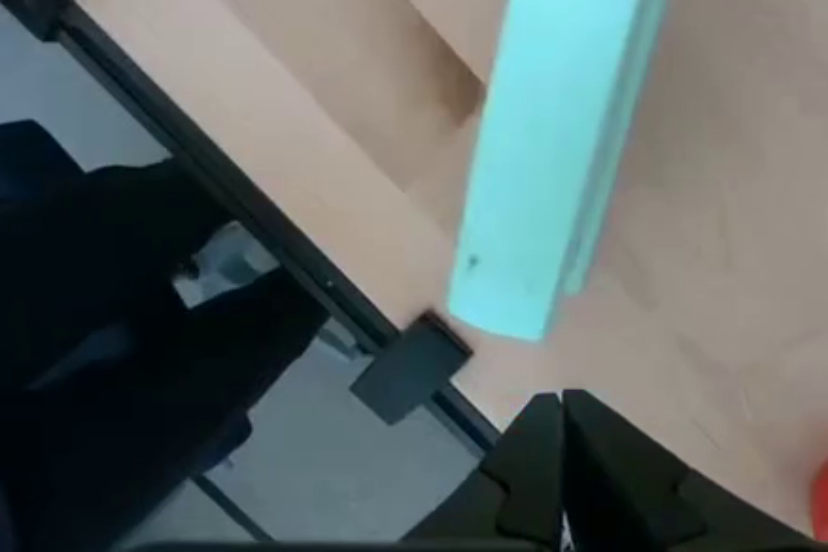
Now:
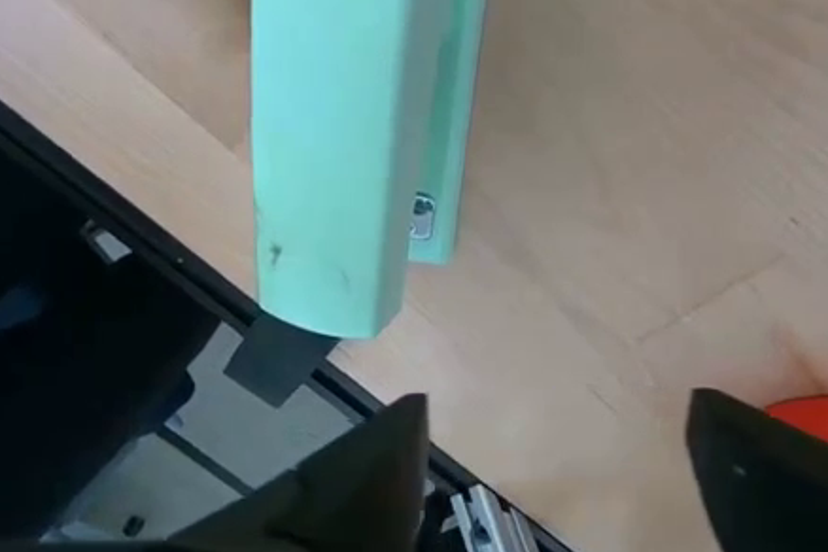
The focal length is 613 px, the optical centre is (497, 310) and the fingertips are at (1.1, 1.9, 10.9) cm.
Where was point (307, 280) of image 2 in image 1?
[495, 287]
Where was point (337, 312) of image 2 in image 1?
[515, 316]
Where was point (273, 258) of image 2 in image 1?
[469, 266]
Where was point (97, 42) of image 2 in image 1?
[305, 95]
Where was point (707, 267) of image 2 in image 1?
[811, 307]
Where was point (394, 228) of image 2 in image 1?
[573, 246]
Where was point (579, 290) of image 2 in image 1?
[692, 322]
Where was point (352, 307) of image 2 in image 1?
[530, 311]
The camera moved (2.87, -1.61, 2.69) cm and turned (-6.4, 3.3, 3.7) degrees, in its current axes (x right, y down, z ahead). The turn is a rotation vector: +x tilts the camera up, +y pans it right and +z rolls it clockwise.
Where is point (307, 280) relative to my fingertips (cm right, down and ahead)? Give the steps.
Same point in image 1: (495, 287)
Lens distortion: small
Corrected for the turn = (495, 287) rotated by (6.4, -3.3, -3.7) degrees = (456, 219)
Shift in x = 456 - 307 = 149 px
Pixels from centre = 456 - 497 = -41 px
Depth = (focal length * move right - pixels from centre * move ahead) / shift = (613 * 2.87 - (-41) * 2.69) / 149 = (1759.31 - (-110.29)) / 149 = 1869.6 / 149 = 12.5 cm
Right of the camera = (x - centre x) * depth / focal length = (307 - 497) * 12.5 / 613 = -3.9 cm
Down from the camera = (y - centre y) * depth / focal length = (280 - 310) * 12.5 / 613 = -0.6 cm
Offset = (right, down, depth) - fingertips = (-3.9, -0.6, 12.5) - (1.1, 1.9, 10.9) = (-5.0, -2.5, 1.6) cm
Would closing now pinch that exact spot? no
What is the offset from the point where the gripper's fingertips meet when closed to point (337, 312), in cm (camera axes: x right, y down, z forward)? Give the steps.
Same point in image 1: (515, 316)
Lens distortion: small
Corrected for the turn = (515, 316) rotated by (6.4, -3.3, -3.7) degrees = (478, 247)
Shift in x = 478 - 337 = 141 px
Pixels from centre = 478 - 497 = -19 px
Depth = (focal length * move right - pixels from centre * move ahead) / shift = (613 * 2.87 - (-19) * 2.69) / 141 = (1759.31 - (-51.11)) / 141 = 1810.42 / 141 = 12.8 cm
Right of the camera = (x - centre x) * depth / focal length = (337 - 497) * 12.8 / 613 = -3.3 cm
Down from the camera = (y - centre y) * depth / focal length = (312 - 310) * 12.8 / 613 = 0.0 cm
Offset = (right, down, depth) - fingertips = (-3.3, 0.0, 12.8) - (1.1, 1.9, 10.9) = (-4.4, -1.9, 1.9) cm
Would closing now pinch that exact spot? no
